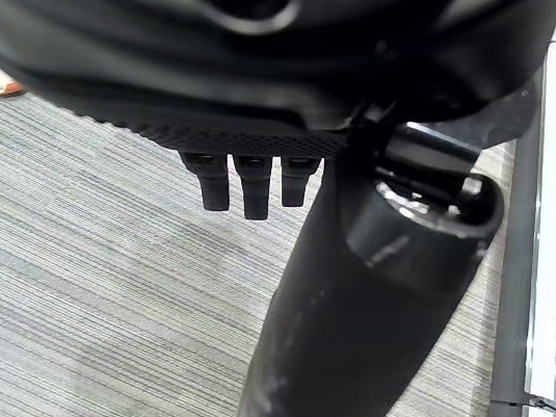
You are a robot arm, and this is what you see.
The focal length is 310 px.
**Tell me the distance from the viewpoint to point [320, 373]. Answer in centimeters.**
around 8.3 cm

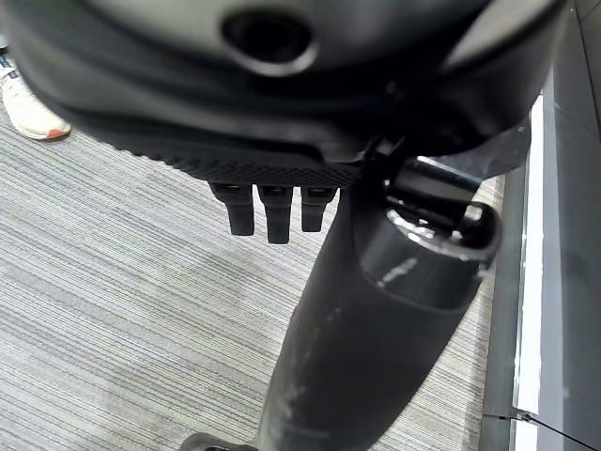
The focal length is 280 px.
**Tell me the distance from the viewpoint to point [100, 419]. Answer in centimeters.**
around 49.3 cm

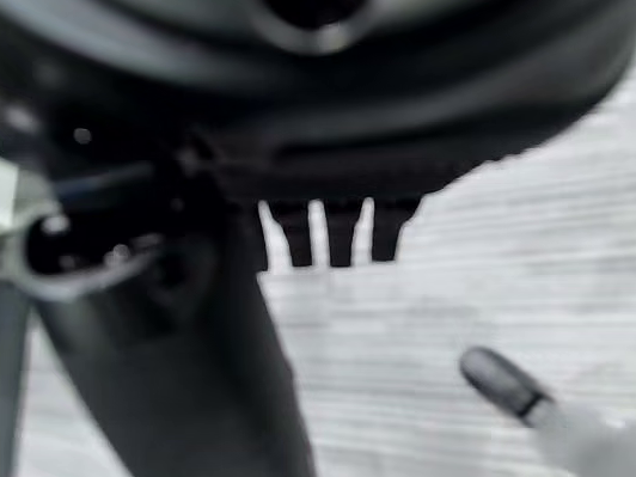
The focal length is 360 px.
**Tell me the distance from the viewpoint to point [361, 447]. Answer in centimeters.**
around 62.7 cm

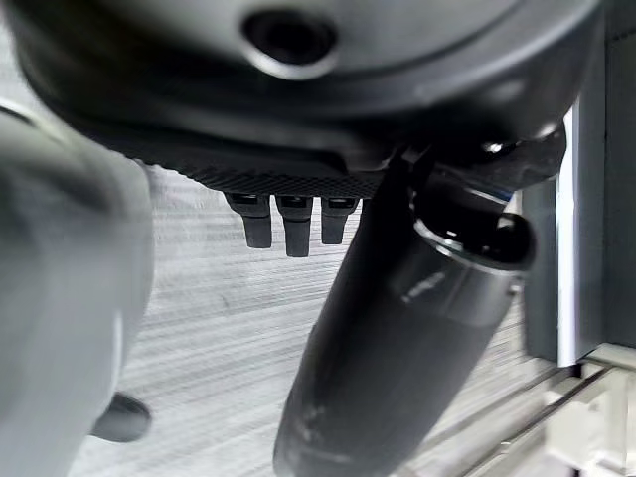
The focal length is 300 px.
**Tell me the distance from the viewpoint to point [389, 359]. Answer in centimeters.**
around 6.9 cm

